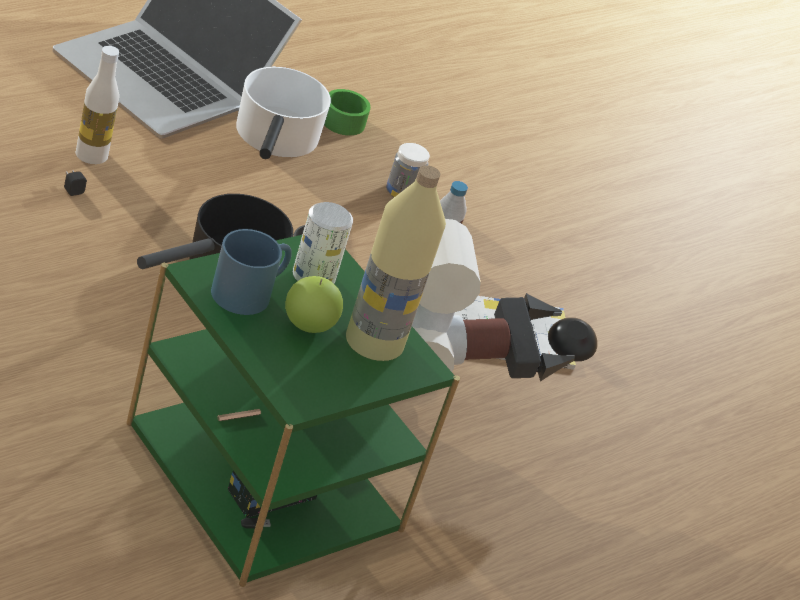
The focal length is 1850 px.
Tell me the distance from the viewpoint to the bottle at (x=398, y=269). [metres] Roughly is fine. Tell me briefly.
Approximately 2.6 metres.
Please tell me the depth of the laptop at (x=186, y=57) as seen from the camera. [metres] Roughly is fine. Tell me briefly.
Maybe 3.7 metres.
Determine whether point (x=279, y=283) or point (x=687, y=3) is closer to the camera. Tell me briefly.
Point (x=279, y=283), by the look of it.
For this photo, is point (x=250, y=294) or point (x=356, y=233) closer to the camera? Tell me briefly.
Point (x=250, y=294), it seems.
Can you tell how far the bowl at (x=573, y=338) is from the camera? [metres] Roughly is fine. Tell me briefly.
Estimated at 3.1 metres.
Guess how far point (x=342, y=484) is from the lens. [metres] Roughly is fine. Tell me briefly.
Estimated at 2.7 metres.
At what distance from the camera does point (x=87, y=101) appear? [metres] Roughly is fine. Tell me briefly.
3.3 metres.
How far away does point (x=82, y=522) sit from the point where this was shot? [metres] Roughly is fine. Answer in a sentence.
It's roughly 2.7 metres from the lens.
